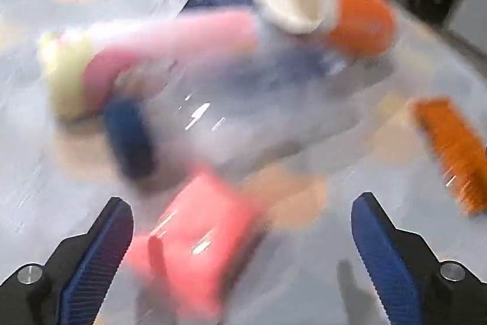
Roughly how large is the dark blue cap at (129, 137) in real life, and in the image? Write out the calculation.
True size ≈ 3.9 cm
Opposite edges: (115, 99), (144, 178)
Size in pixels = √((144 − 115)² + (178 − 99)²) = 84 px
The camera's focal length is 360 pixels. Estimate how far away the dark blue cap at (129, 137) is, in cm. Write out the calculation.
Distance from the camera = focal length × true size / size in pixels = 360 × 3.9 / 84 = 16.7 cm
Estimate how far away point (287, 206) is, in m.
0.19
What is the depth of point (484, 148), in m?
0.26
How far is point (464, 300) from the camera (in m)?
0.06
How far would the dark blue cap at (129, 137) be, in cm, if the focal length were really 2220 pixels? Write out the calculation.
Distance from the camera = focal length × true size / size in pixels = 2220 × 3.9 / 84 = 103.1 cm
